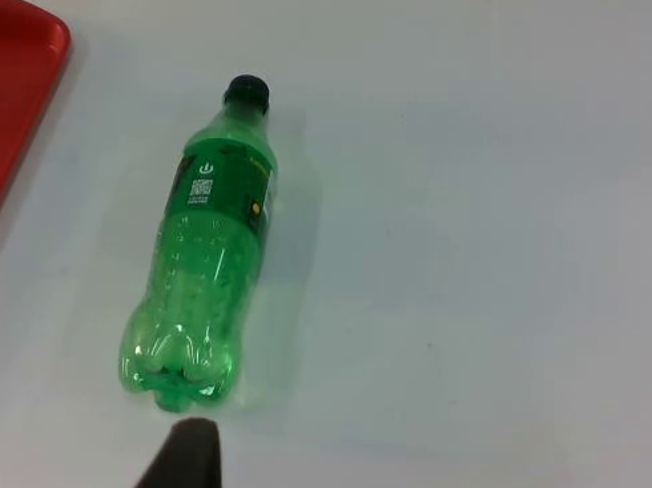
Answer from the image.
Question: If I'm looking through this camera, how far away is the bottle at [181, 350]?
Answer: around 410 mm

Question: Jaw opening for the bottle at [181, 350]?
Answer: around 61 mm

